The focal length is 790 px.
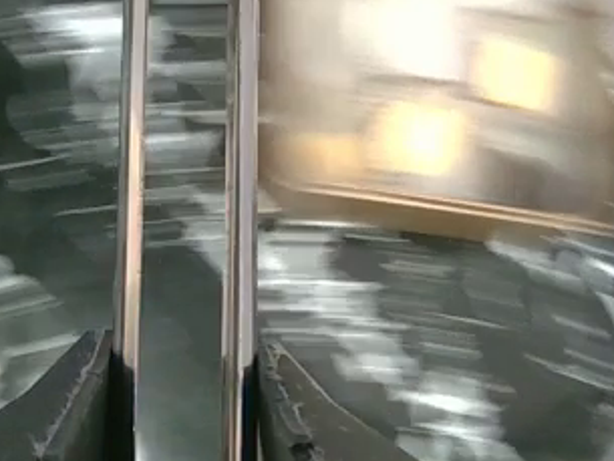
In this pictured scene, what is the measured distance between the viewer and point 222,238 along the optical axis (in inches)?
14.76

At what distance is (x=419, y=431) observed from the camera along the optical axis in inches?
16.00

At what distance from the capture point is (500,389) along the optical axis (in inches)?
17.06

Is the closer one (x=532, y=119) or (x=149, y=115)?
(x=149, y=115)

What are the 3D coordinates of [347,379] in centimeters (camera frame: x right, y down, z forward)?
(1.9, 7.4, 39.3)

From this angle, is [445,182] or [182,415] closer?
[182,415]

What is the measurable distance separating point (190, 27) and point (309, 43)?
6.0 cm

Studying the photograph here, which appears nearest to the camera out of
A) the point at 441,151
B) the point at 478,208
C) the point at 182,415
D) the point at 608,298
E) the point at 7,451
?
the point at 7,451

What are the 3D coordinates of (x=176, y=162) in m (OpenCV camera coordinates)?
(-0.063, -0.033, 0.372)

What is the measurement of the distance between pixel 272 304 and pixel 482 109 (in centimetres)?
15.0

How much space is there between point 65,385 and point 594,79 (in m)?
0.387

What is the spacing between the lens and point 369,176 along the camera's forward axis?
0.393m

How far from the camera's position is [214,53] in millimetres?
390

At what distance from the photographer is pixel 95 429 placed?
119mm

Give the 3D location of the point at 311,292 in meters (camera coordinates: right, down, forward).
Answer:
(0.001, 0.031, 0.392)

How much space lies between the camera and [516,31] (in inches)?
17.48

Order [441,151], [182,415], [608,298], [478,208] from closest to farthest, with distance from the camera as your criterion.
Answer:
[182,415]
[478,208]
[441,151]
[608,298]

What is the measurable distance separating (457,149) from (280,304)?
4.94 inches

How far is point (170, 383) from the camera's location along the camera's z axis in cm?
35.1

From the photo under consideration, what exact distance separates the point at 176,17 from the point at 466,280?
205mm

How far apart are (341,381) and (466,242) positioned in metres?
0.107

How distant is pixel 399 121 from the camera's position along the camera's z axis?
15.99 inches

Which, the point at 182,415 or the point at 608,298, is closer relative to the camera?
the point at 182,415
